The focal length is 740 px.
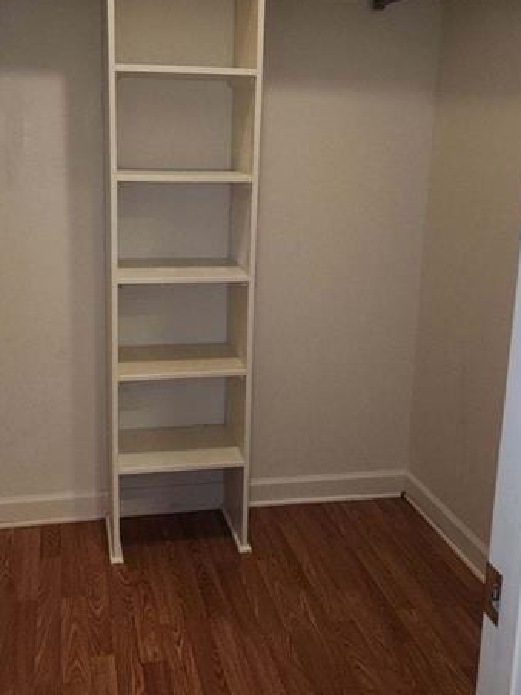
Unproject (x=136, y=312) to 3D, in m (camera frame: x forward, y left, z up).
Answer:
(2.80, 0.48, 0.13)

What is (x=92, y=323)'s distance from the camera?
276cm

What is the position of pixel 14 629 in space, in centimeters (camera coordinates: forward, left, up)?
(230, 76, -87)

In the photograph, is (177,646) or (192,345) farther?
(192,345)

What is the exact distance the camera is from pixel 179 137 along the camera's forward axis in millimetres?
2655

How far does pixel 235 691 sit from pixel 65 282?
1.48 m

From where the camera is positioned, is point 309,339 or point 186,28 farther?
point 309,339

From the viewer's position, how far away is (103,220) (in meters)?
2.67

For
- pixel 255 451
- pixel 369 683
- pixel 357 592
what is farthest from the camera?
pixel 255 451

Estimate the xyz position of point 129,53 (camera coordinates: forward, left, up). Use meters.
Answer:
(2.53, 0.46, 1.04)

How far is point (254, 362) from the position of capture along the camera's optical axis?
298cm

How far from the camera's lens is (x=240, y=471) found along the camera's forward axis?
2827 mm

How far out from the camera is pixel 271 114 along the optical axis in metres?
2.73

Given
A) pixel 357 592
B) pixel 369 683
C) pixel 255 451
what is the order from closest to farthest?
pixel 369 683, pixel 357 592, pixel 255 451

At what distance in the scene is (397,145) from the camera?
2.90 metres

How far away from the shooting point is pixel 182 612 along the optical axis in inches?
95.9

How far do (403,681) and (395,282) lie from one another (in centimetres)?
149

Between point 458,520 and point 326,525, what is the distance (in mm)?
506

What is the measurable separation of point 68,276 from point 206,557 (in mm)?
1153

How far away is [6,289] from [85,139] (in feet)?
2.03

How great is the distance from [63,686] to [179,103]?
6.30 ft

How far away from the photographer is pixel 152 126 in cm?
262

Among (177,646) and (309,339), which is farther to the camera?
(309,339)
